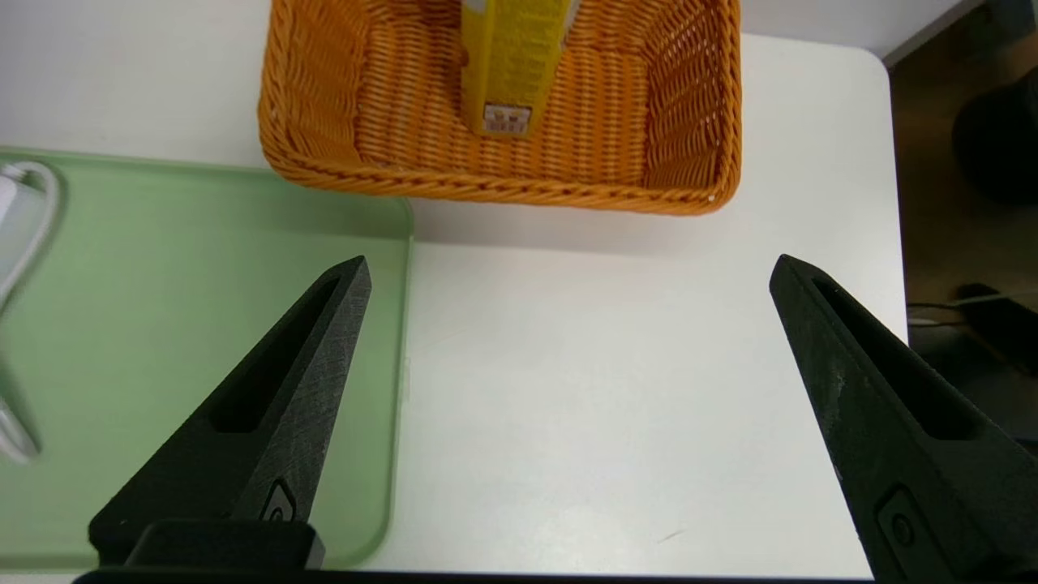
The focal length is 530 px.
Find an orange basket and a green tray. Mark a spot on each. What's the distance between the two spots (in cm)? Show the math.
Orange basket: pixel (503, 182), depth ≈ 31.6 cm
Green tray: pixel (163, 324), depth ≈ 35.9 cm
Gap in the image plane ≈ 25.1 cm
Depth gap = 35.9 - 31.6 = 4.3 cm
Distance = sqrt(gap in the image plane^2 + depth gap^2) = sqrt(25.1^2 + 4.3^2) = 25.5 cm
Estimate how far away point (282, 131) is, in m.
0.305
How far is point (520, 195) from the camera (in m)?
0.317
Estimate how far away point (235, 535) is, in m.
0.056
